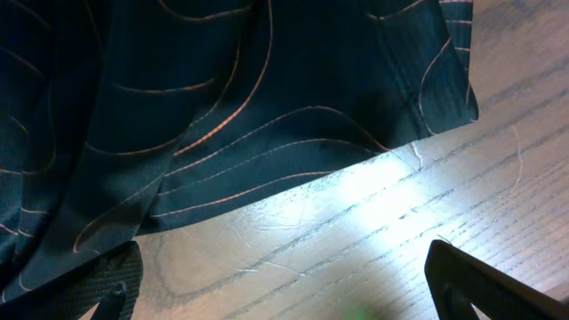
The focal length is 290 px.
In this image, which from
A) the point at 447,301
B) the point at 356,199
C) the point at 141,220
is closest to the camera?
the point at 447,301

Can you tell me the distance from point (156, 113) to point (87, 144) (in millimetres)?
22

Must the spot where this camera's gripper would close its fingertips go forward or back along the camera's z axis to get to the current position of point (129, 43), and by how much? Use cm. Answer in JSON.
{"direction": "back", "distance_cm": 2.5}

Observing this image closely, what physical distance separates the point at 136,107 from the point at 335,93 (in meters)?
0.06

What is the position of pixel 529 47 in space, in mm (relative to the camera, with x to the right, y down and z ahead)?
(87, -39, 101)

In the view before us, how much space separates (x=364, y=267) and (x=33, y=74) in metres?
0.15

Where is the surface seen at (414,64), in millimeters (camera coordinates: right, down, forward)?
(40, -28, 86)

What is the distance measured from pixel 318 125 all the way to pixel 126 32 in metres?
0.06

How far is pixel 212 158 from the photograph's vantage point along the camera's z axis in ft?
0.33

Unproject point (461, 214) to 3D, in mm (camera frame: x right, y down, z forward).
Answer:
(84, 26, 134)

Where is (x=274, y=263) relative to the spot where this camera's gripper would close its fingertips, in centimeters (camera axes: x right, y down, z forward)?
(-0.4, 1.7, 4.8)

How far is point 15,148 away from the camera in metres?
0.09

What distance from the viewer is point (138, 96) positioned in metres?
0.08

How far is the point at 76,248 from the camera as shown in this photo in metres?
0.10

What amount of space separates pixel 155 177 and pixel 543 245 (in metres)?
0.19

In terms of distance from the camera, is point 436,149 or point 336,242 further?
point 336,242

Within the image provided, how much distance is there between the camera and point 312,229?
0.13 m

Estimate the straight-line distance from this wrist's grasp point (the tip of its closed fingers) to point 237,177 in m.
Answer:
0.04

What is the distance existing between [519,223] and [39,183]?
0.20m

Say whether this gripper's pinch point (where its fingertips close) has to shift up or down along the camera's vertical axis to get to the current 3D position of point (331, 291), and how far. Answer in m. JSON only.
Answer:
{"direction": "down", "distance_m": 0.036}

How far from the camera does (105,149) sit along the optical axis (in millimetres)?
82

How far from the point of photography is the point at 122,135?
3.16 inches

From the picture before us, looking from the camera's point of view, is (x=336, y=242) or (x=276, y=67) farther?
(x=336, y=242)

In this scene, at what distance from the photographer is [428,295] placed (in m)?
0.16

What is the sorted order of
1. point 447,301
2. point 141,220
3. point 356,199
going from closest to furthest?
point 447,301, point 141,220, point 356,199

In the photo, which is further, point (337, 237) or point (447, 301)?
point (337, 237)

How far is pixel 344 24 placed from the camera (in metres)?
0.08
